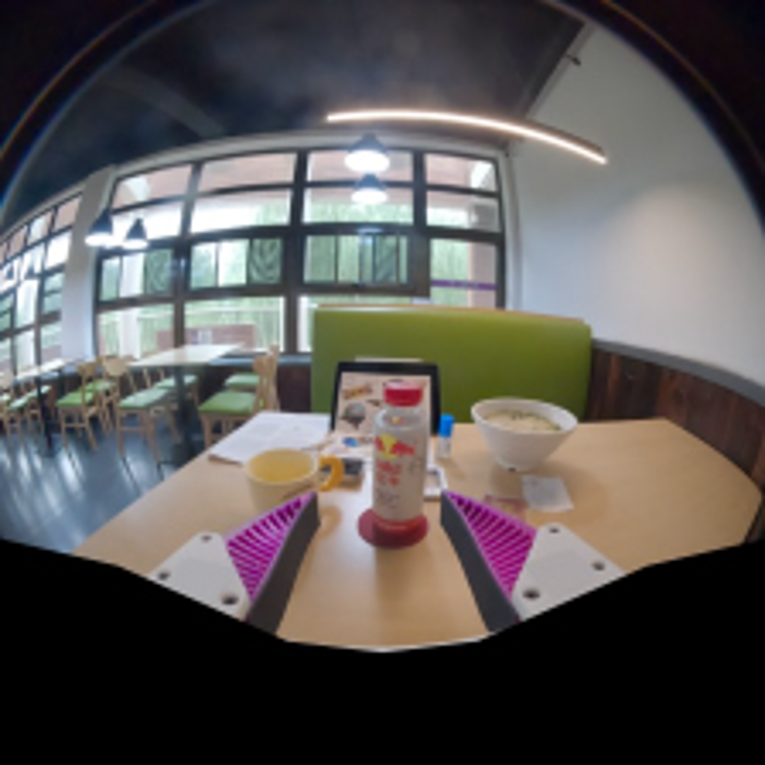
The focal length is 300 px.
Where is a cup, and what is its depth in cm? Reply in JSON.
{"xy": [291, 466], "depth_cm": 36.2}
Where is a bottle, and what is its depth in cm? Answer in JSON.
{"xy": [401, 435], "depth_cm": 29.4}
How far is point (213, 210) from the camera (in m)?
2.491
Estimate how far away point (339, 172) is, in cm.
253.7
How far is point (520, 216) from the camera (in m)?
2.407
